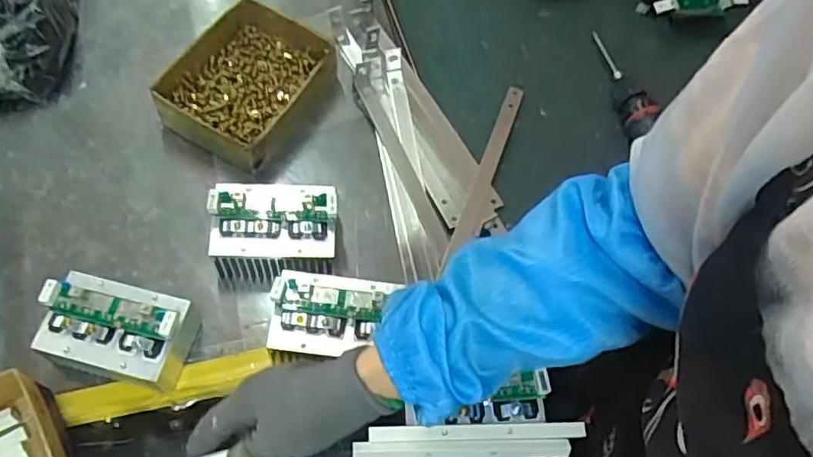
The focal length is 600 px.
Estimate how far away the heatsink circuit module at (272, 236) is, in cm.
58.1
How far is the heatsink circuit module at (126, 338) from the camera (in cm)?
53.5
